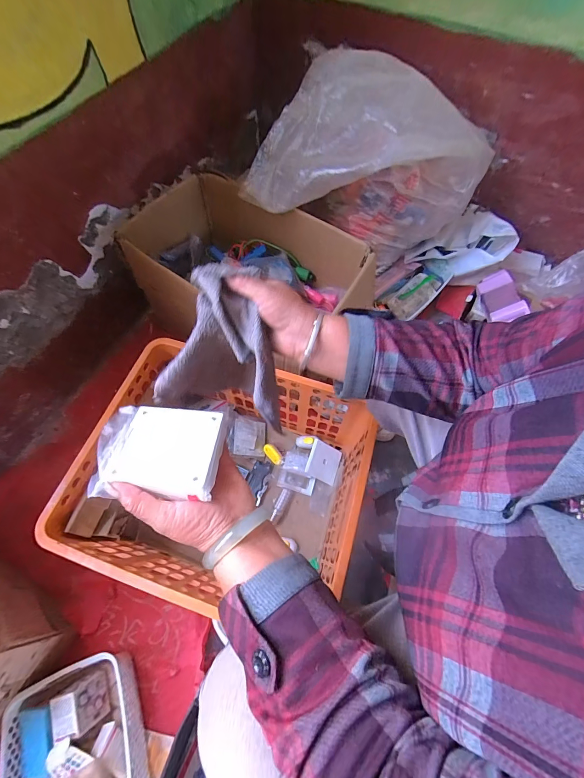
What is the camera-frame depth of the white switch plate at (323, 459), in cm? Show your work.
Edge pixels: (329, 445), (318, 481)
True size across the line of sight ~ 9.0 cm
Size in the image = sqrt((329 - 318)**2 + (481 - 445)**2) = 38 px
Focal length ~ 320 px
Distance = focal length * true size / size in the image = 320 * 9.0 / 38 = 75.8 cm
